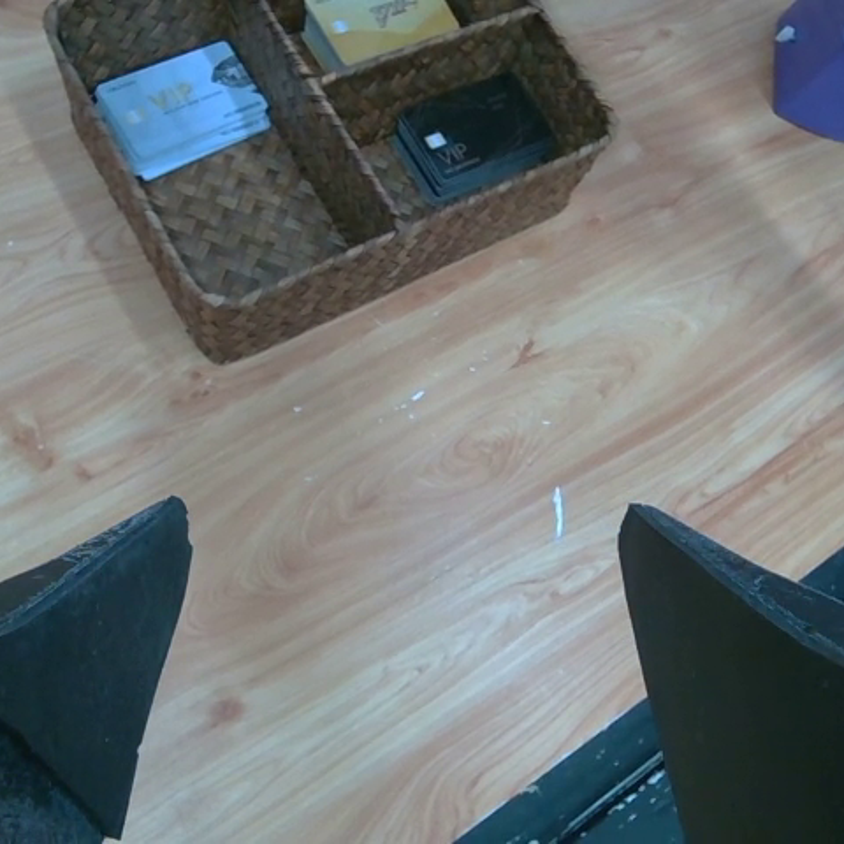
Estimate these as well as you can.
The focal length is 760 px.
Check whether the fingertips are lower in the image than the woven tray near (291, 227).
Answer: Yes.
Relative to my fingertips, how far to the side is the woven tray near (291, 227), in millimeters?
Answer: 72 mm left.
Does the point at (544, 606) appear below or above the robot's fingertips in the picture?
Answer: Below.
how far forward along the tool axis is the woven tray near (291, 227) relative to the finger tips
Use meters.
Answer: 0.301 m.
